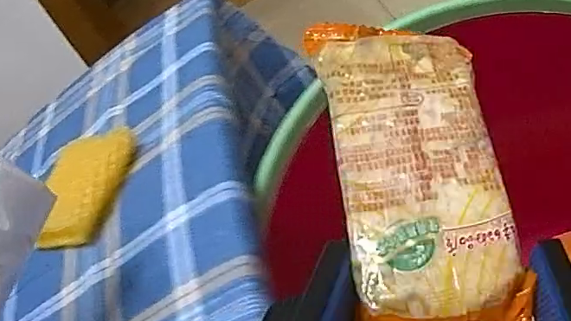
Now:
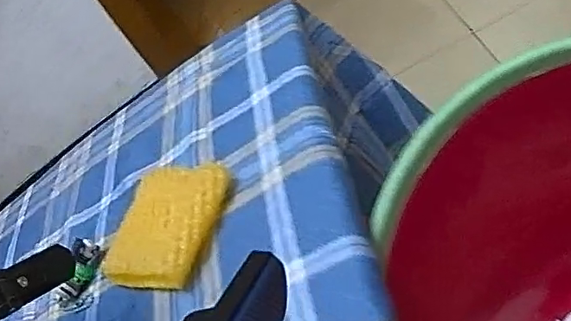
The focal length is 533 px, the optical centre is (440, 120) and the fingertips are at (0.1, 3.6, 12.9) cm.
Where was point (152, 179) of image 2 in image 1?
[70, 150]
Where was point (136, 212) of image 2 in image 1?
[53, 180]
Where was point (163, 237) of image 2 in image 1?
[73, 196]
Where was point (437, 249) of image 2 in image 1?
[329, 207]
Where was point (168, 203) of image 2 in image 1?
[80, 168]
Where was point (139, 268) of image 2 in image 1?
[52, 226]
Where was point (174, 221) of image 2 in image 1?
[83, 182]
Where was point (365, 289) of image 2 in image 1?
[235, 225]
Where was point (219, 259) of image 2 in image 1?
[120, 215]
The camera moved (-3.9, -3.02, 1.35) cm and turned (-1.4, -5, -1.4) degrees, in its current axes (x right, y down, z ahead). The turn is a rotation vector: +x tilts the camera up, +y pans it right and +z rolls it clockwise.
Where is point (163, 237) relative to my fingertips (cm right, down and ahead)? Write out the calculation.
Match in image 1: (73, 196)
Lens distortion: large, but it has little effect on this depth
With the camera's turn undone = (73, 196) rotated by (1.4, 5, 1.4) degrees = (137, 171)
Parallax in y = 171 − 237 = -66 px
Pixels from centre = 171 − 120 = 51 px
Depth = (focal length × move down − pixels from centre × move ahead) ÷ parallax = (533 × (-3.02) − 51 × 1.35) ÷ (-66) = (-1609.66 − 68.85) ÷ (-66) = -1678.51 ÷ (-66) = 25.4 cm
Right of the camera ≈ -14.8 cm
Down from the camera ≈ 6.3 cm
Offset = (right, down, depth) − fingertips = (-14.8, 6.3, 25.4) − (0.1, 3.6, 12.9) = (-14.9, 2.7, 12.5) cm
Between the fingers? no
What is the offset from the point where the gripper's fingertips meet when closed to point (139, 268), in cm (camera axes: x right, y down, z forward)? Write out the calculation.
Match in image 1: (52, 226)
Lens distortion: large, but it has little effect on this depth
With the camera's turn undone = (52, 226) rotated by (1.4, 5, 1.4) degrees = (118, 199)
Parallax in y = 199 − 268 = -69 px
Pixels from centre = 199 − 120 = 79 px
Depth = (focal length × move down − pixels from centre × move ahead) ÷ parallax = (533 × (-3.02) − 79 × 1.35) ÷ (-69) = (-1609.66 − 106.65) ÷ (-69) = -1716.31 ÷ (-69) = 24.9 cm
Right of the camera ≈ -16.4 cm
Down from the camera ≈ 8.1 cm
Offset = (right, down, depth) − fingertips = (-16.4, 8.1, 24.9) − (0.1, 3.6, 12.9) = (-16.5, 4.5, 12.0) cm
Between the fingers? no
